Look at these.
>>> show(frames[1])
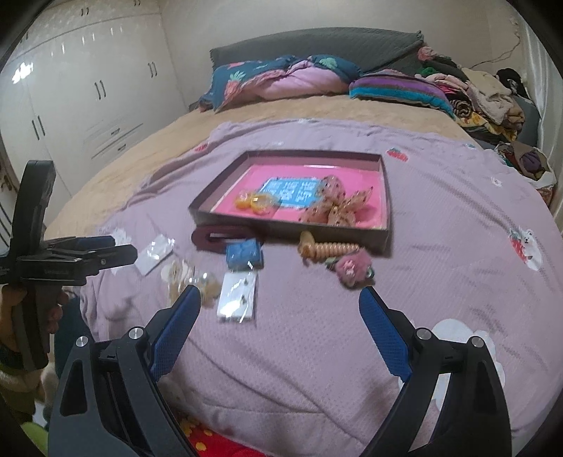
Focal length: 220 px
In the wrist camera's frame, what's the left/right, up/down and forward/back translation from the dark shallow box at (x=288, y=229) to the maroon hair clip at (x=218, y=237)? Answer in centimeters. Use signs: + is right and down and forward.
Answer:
[-10.0, 1.2, 2.6]
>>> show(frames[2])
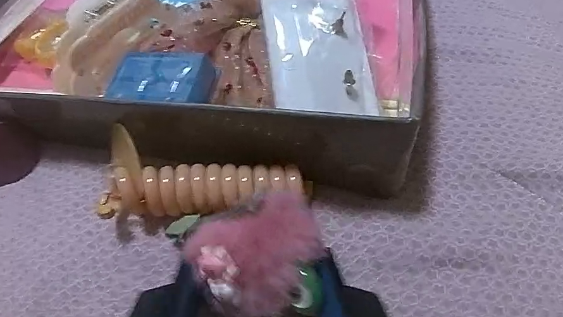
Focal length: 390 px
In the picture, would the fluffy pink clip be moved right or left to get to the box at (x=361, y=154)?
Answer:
right
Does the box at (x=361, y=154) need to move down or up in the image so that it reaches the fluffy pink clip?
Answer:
down
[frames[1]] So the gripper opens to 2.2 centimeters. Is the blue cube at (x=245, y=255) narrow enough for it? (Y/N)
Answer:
N
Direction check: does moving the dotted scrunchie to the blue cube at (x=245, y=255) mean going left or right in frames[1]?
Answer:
left
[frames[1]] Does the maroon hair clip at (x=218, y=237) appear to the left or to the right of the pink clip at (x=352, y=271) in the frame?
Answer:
left
